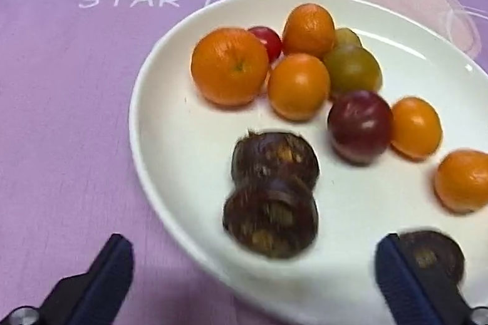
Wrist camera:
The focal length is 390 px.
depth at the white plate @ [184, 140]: 213 millimeters
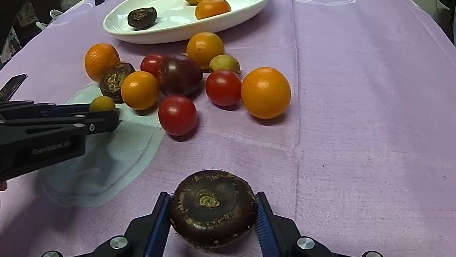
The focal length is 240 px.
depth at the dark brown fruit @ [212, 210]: 103 millimeters
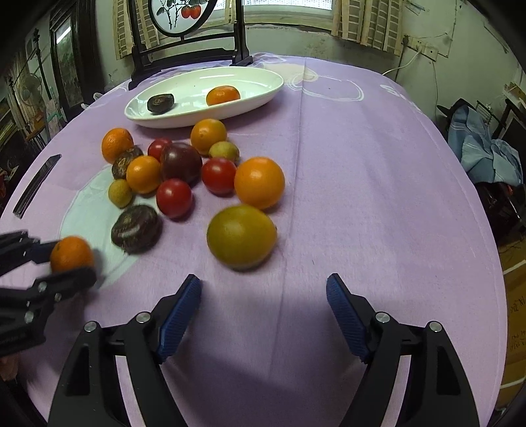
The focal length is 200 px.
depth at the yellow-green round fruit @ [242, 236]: 107 millimeters
